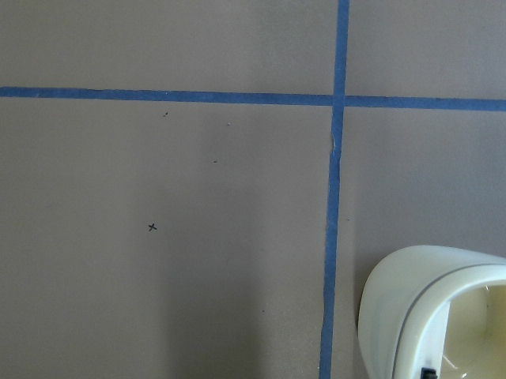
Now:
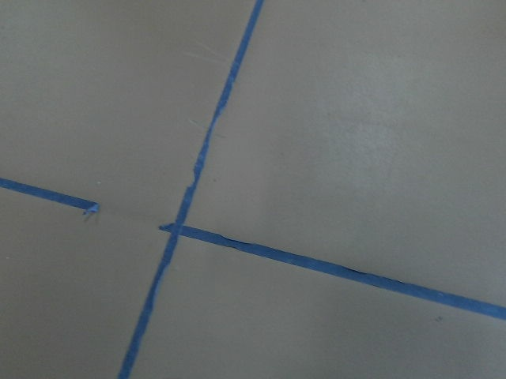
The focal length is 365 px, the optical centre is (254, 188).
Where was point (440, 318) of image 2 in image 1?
[170, 114]
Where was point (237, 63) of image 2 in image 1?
out of view
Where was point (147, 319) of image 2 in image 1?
out of view
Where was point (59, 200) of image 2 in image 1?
out of view
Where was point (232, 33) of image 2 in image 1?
out of view
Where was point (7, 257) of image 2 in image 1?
out of view
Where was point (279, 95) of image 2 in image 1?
out of view
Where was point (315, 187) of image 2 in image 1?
[49, 18]
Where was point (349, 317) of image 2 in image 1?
[96, 131]
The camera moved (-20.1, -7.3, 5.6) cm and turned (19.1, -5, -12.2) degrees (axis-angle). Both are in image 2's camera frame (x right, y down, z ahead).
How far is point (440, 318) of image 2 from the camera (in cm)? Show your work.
Match in image 1: (170, 114)
Lens distortion: small
Without the rotation = (170, 114) rotated by (-19.1, 5, 12.2) degrees = (208, 224)
Parallax in x = 208 - 440 = -232 px
Pixels from centre = 208 - 254 = -46 px
Depth = (focal length × move right - pixels from centre × move ahead) / parallax = (365 × (-20.1) - (-46) × 5.6) / (-232) = (-7336.5 - (-257.6)) / (-232) = -7078.9 / (-232) = 30.5 cm
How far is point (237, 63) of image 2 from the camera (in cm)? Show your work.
Match in image 1: out of view, so can't triangulate
Estimated depth ≈ 42.4 cm
